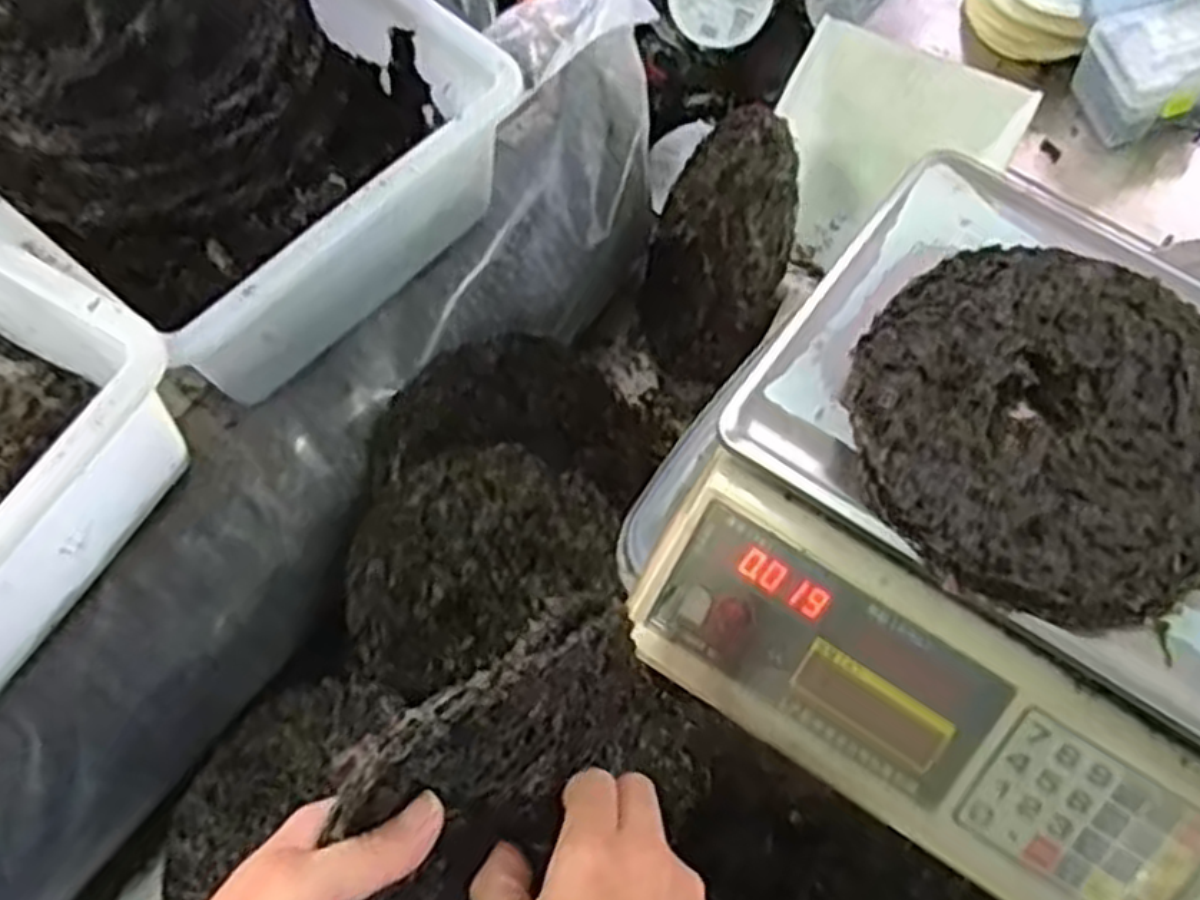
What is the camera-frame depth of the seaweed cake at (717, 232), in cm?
80.4
